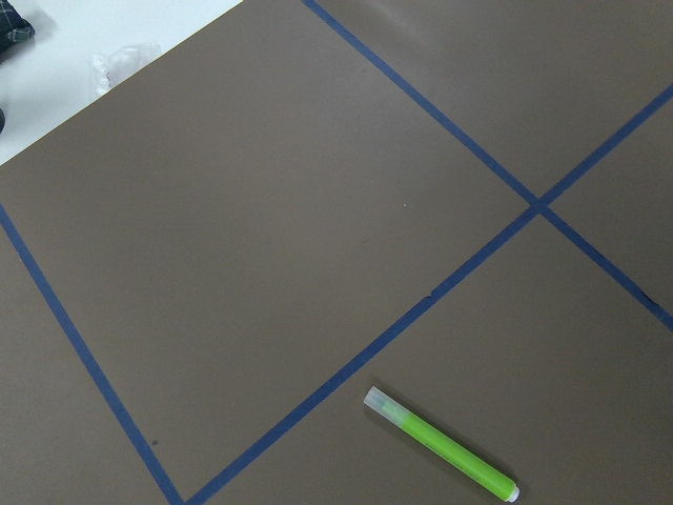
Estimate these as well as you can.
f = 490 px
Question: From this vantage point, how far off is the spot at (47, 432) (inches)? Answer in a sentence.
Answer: The range from the camera to the spot at (47, 432) is 16.6 in.

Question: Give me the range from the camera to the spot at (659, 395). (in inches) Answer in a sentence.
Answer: Along the camera's viewing axis, the spot at (659, 395) is 15.4 in out.

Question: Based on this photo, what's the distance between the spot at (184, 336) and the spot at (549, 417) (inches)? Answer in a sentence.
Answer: The real-world distance between the spot at (184, 336) and the spot at (549, 417) is approximately 12.5 in.

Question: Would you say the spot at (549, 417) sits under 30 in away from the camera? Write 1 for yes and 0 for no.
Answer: 1

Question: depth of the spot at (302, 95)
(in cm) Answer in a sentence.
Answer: The estimated depth of the spot at (302, 95) from the camera is 51.7 cm.

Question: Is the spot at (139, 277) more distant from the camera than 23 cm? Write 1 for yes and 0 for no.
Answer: 1

